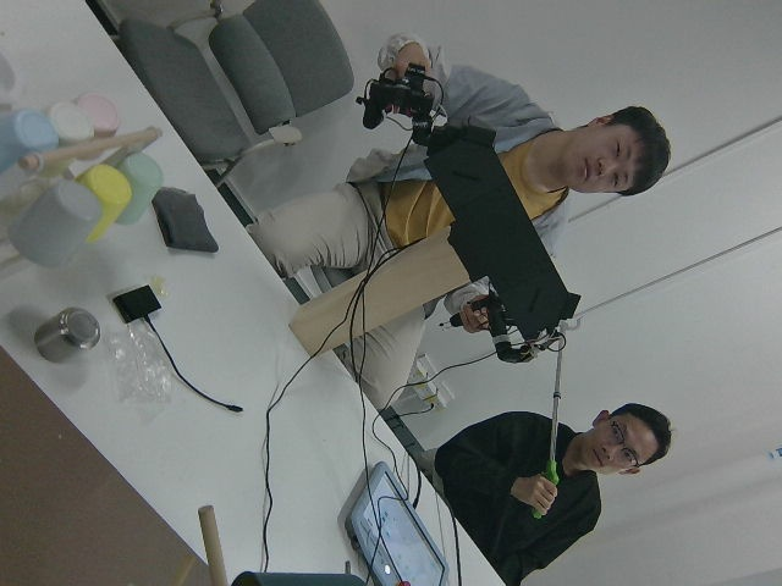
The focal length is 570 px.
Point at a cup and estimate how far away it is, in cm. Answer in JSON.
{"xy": [53, 226], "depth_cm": 62.6}
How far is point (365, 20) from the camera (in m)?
2.148
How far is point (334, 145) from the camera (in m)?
2.404
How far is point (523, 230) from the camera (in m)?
1.048
